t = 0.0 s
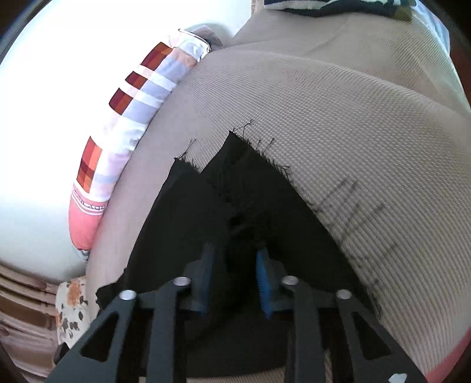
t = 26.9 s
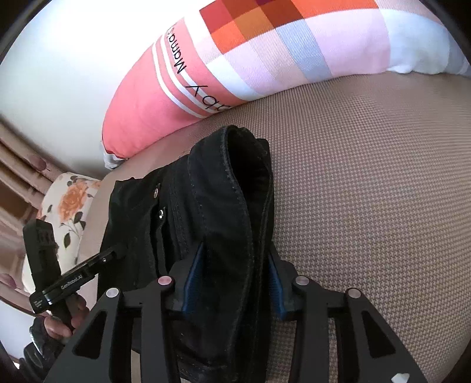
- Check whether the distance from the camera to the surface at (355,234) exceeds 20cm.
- No
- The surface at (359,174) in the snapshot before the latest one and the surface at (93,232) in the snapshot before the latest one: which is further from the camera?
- The surface at (93,232) in the snapshot before the latest one
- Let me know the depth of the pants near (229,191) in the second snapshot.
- 10.4cm
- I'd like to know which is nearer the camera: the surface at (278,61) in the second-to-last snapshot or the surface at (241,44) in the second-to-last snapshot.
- The surface at (278,61) in the second-to-last snapshot
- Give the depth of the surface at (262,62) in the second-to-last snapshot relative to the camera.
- 17.4cm
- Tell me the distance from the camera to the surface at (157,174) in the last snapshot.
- 18.7cm
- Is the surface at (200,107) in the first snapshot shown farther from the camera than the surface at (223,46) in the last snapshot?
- Yes
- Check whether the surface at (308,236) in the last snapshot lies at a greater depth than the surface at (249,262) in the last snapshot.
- Yes
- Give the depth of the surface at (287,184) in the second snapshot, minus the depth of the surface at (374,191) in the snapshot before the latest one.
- 7.4cm
